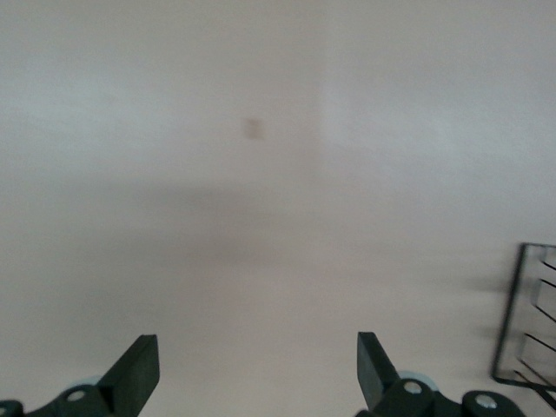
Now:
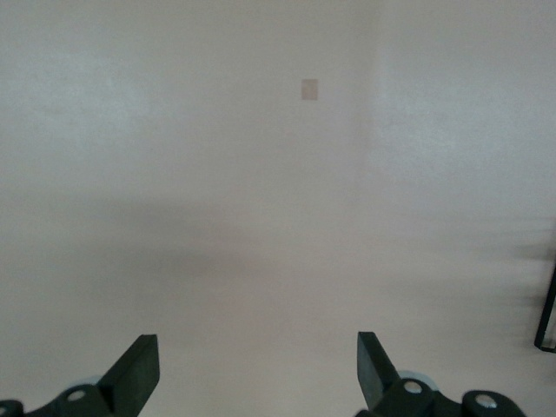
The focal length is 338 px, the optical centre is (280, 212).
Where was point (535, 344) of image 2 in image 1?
[491, 374]
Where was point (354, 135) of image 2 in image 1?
[300, 173]
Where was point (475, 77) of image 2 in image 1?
[418, 114]
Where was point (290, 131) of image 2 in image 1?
[239, 170]
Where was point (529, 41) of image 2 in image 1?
[470, 77]
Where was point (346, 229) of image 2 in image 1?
[296, 263]
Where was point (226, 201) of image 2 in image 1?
[182, 236]
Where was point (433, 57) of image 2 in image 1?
[375, 95]
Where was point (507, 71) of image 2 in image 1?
[450, 107]
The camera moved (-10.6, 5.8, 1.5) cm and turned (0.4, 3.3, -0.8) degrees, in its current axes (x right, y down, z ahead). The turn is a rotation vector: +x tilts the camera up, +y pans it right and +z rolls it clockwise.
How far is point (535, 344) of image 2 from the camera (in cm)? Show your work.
Match in image 1: (491, 374)
Lens distortion: small
With the camera's turn undone = (491, 374) rotated by (-0.4, -3.3, 0.8) degrees = (463, 374)
Shift in x = 463 − 535 = -72 px
Pixels from centre = 463 − 280 = 183 px
Depth = (focal length × move right − pixels from centre × move ahead) / shift = (338 × (-10.6) − 183 × 1.5) / (-72) = (-3582.8 − 274.5) / (-72) = -3857.3 / (-72) = 53.6 cm
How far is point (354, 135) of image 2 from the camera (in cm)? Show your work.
Match in image 1: (300, 173)
Lens distortion: small
With the camera's turn undone = (300, 173) rotated by (-0.4, -3.3, 0.8) degrees = (281, 176)
Shift in x = 281 − 354 = -73 px
Pixels from centre = 281 − 280 = 1 px
Depth = (focal length × move right − pixels from centre × move ahead) / shift = (338 × (-10.6) − 1 × 1.5) / (-73) = (-3582.8 − 1.5) / (-73) = -3584.3 / (-73) = 49.1 cm
